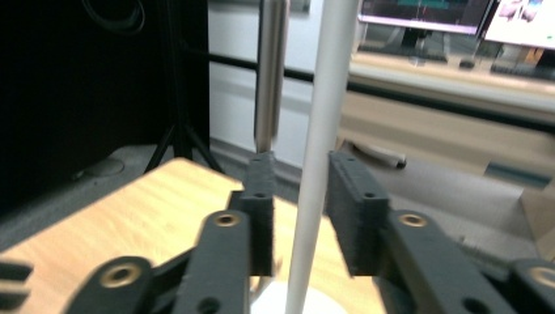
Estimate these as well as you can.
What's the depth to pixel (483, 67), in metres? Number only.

1.310

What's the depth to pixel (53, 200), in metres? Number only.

1.436

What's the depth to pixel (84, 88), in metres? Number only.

1.327

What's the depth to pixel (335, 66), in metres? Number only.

0.154

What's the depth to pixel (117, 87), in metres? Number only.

1.446

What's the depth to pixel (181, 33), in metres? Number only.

1.390

